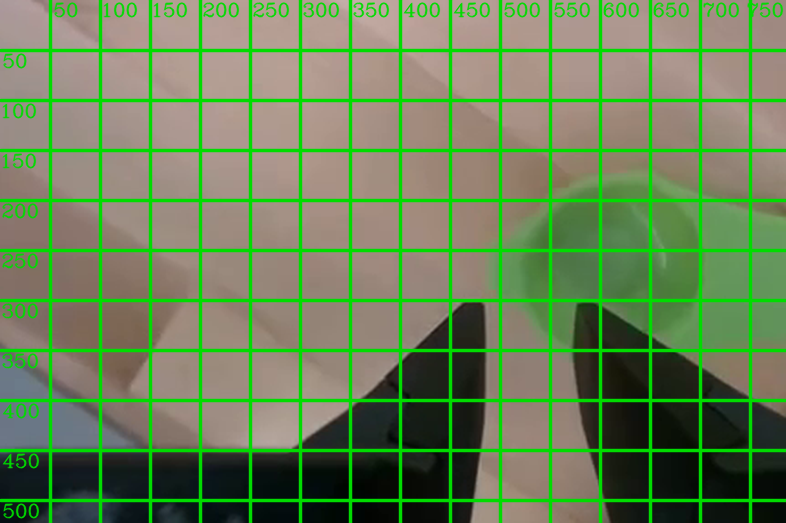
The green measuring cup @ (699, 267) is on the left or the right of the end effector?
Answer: Right.
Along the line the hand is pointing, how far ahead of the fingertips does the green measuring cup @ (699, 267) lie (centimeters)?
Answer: ~5.3 cm.
